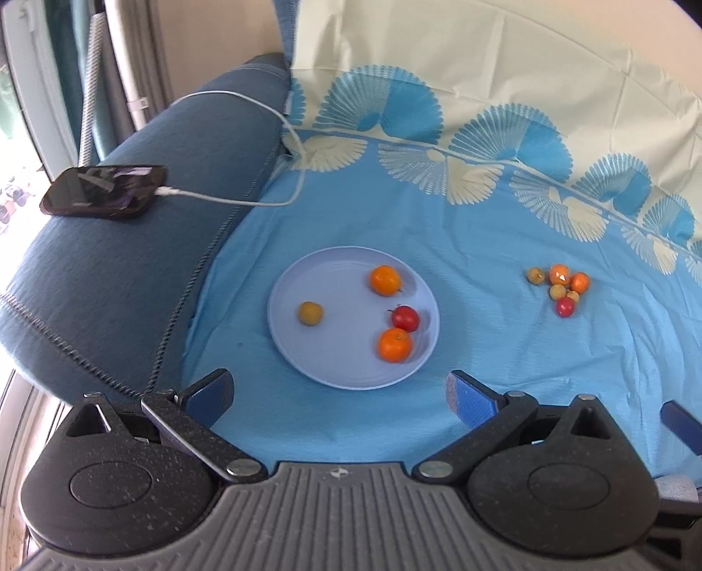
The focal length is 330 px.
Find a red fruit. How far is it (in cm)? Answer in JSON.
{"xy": [406, 318], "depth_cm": 35.9}
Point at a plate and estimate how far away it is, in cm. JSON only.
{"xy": [334, 352], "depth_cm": 34.8}
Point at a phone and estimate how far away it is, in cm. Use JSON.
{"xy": [120, 191], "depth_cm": 25.7}
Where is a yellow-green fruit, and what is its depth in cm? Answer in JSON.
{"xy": [310, 312], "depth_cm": 35.9}
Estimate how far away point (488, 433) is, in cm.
7.1
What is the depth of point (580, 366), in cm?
34.4
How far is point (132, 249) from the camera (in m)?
0.26
